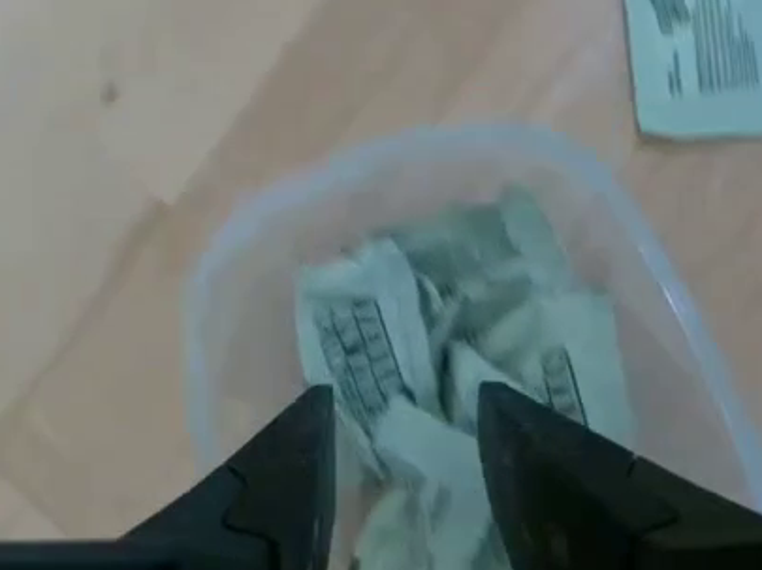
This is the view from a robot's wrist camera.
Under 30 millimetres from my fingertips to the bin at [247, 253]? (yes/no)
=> No
